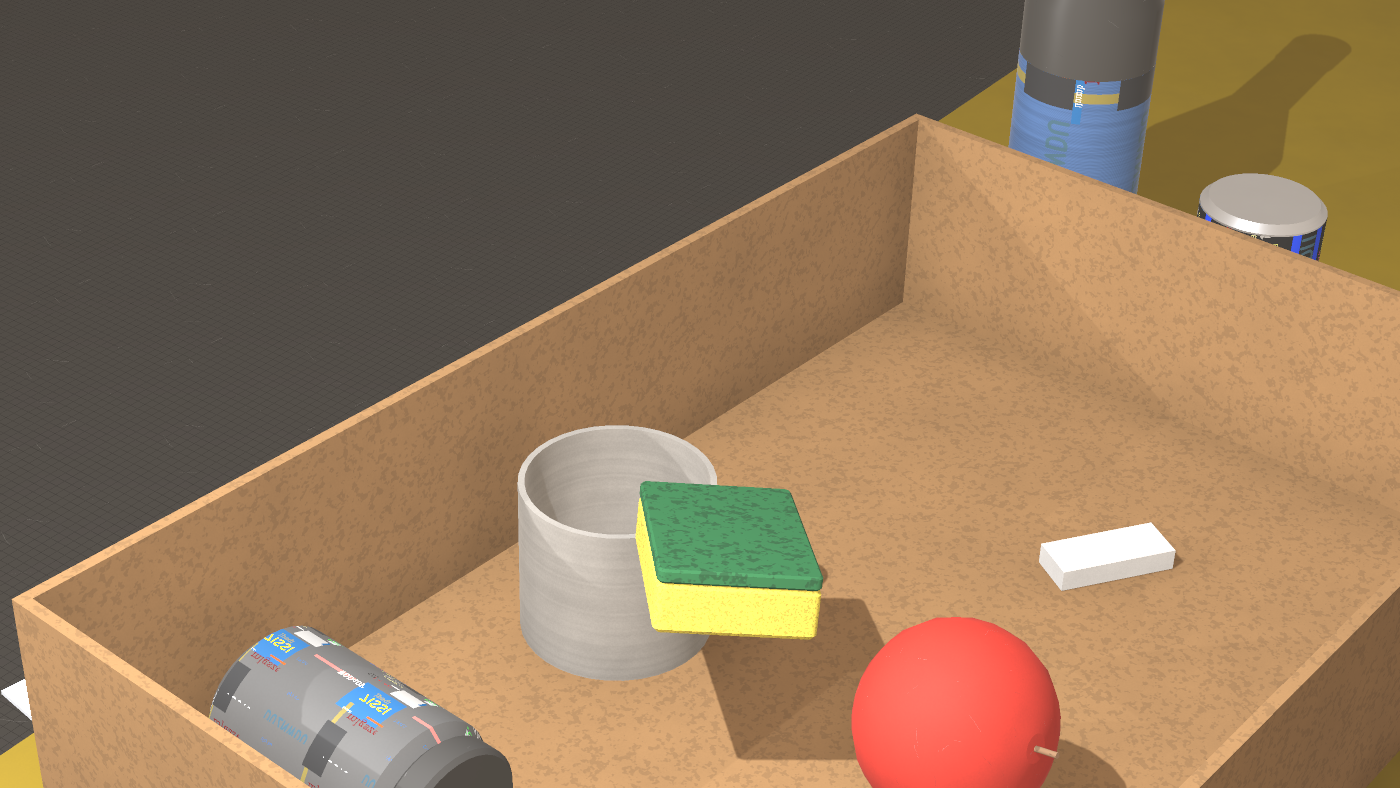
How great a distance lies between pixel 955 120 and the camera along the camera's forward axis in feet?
5.10

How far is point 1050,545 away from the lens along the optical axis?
1.11 metres

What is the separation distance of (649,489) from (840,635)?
0.477 ft

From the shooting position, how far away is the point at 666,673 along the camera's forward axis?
1.04 meters

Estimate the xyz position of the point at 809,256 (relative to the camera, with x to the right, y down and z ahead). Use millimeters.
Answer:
(59, -74, 1236)

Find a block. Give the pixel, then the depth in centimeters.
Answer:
(1106,556), 110.7 centimeters

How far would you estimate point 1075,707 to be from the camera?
1.03 metres

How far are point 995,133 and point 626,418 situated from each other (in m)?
0.49

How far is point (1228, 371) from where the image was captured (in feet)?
3.94

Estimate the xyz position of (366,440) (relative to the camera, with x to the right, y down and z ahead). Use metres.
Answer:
(-0.147, 0.020, 1.007)

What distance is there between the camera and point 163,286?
9.033ft

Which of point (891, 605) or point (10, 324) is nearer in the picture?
point (891, 605)

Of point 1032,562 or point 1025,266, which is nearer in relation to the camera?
point 1032,562

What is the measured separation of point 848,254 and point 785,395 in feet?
0.29

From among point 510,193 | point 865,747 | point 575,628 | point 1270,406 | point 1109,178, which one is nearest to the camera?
point 865,747

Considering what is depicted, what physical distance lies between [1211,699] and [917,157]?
0.38m

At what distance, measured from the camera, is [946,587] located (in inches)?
43.43

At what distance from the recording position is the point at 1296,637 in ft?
3.54

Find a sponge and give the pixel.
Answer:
(727, 561)
